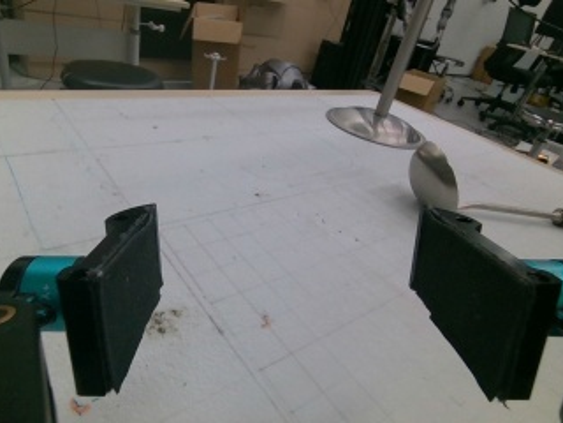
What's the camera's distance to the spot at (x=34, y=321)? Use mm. It's about 59 mm away.
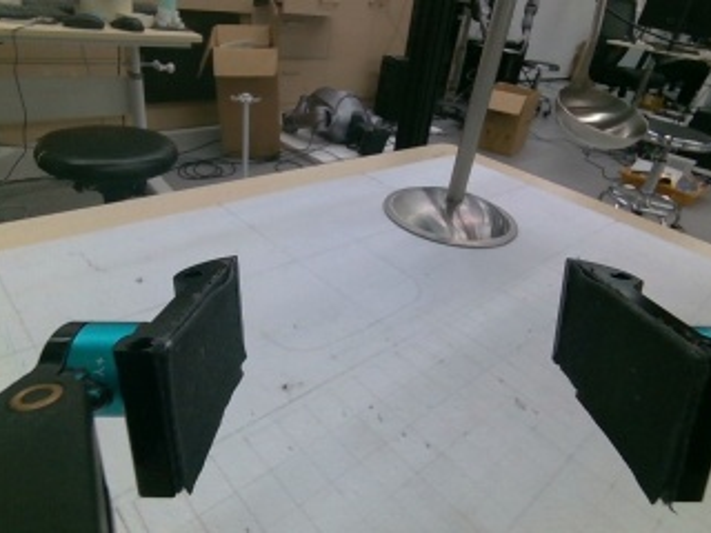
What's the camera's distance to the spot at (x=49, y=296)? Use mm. It's about 335 mm away.
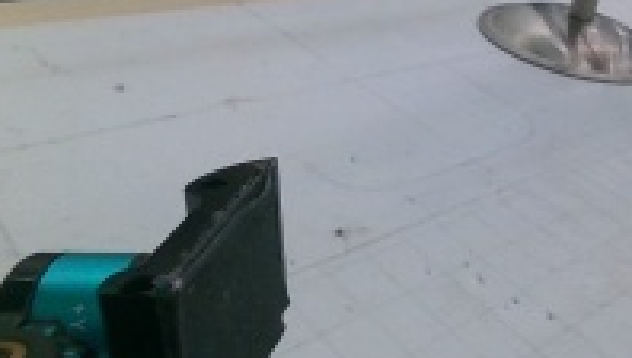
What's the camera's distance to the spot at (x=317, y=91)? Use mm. It's about 392 mm away.
